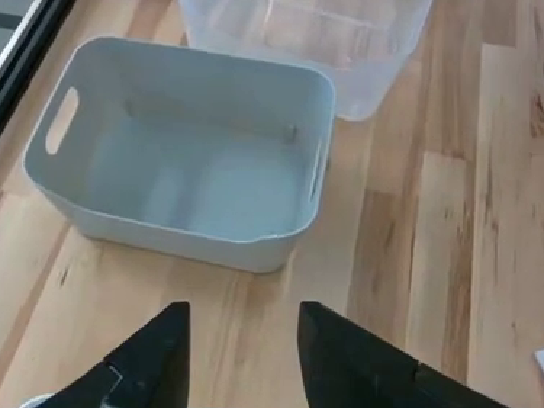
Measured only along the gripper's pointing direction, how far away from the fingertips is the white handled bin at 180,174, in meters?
0.289 metres
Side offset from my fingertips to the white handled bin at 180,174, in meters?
0.036 metres left
